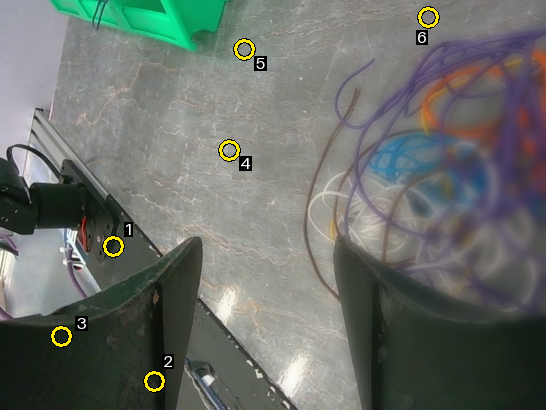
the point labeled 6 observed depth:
195 mm.
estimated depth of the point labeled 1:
429 mm.
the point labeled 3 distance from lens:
48 mm.
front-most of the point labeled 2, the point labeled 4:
The point labeled 2.
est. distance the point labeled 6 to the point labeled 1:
412 mm.
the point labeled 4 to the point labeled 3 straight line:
260 mm.
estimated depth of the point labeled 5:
290 mm.
